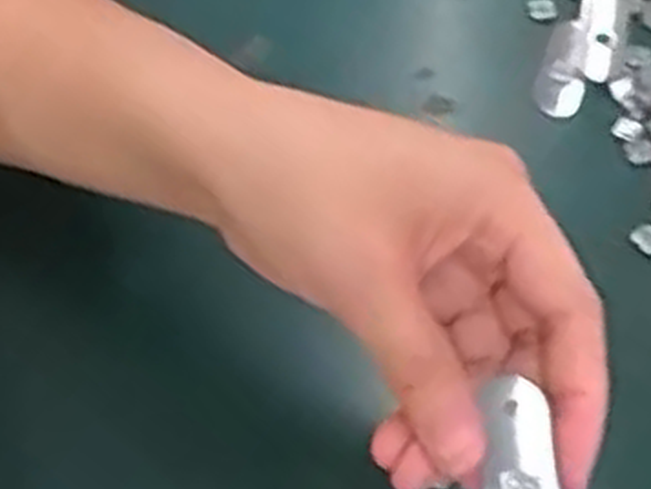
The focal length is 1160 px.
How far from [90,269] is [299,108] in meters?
0.20

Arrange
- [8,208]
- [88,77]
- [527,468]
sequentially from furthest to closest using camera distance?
[8,208], [88,77], [527,468]

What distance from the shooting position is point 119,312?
1.563ft

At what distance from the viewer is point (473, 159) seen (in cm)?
29.7

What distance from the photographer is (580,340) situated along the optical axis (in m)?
0.29

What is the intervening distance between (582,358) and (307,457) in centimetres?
19.9

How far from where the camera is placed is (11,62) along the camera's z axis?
35.9 cm

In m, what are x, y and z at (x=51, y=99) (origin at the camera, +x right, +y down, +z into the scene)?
(-0.083, -0.044, 0.350)

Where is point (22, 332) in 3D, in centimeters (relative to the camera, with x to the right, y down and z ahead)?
(-11.8, 3.4, 45.8)

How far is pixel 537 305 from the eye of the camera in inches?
11.82

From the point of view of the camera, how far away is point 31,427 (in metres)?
0.44

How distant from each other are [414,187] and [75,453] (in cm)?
21.0

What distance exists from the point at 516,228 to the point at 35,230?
24.5 cm

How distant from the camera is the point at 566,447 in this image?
0.29 metres

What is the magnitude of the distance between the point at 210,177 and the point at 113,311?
0.594 feet

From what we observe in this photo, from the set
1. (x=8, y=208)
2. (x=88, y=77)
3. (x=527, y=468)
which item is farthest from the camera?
(x=8, y=208)

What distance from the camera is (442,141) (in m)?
0.30

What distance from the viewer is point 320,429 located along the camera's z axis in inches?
18.82

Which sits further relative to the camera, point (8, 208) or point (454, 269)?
point (8, 208)

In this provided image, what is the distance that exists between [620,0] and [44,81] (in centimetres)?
26.6

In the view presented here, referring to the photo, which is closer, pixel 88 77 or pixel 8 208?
pixel 88 77

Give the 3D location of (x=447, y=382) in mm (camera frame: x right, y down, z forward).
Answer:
(30, 34, 293)
